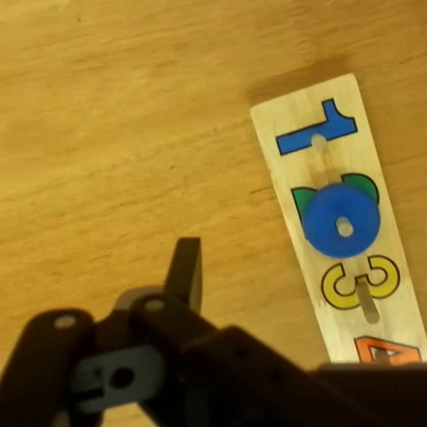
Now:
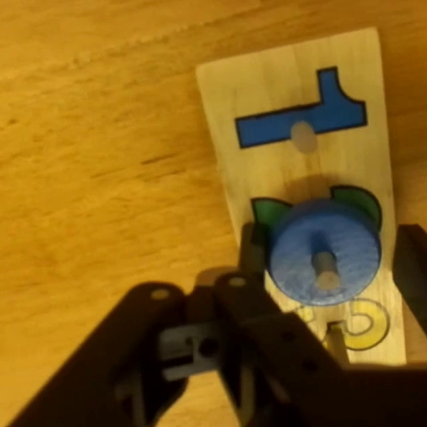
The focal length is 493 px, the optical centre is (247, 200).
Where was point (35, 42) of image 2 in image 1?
[191, 119]
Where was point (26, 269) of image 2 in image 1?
hidden
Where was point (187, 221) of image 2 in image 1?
[277, 232]
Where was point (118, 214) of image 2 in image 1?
[232, 227]
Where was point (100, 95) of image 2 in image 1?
[227, 150]
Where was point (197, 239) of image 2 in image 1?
[283, 245]
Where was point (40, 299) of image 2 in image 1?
hidden
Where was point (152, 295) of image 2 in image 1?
on the gripper
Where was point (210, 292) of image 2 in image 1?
on the gripper
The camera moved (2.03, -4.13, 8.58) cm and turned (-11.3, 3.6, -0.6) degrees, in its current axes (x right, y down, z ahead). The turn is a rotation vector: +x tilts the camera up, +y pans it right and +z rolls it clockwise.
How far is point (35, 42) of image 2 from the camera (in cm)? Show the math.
In image 1: (191, 119)
Lens distortion: small
Corrected for the turn = (191, 119) rotated by (11.3, -3.6, 0.6) degrees = (157, 12)
Shift in x = 157 - 35 = 122 px
Pixels from centre = 157 - 247 = -90 px
Depth = (focal length · move right - pixels from centre · move ahead) / shift = (493 · 2.03 - (-90) · 8.58) / 122 = (1000.79 - (-772.2)) / 122 = 1772.99 / 122 = 14.5 cm
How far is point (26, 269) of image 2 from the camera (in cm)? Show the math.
In image 1: hidden, so can't triangulate
Depth ≈ 17.9 cm
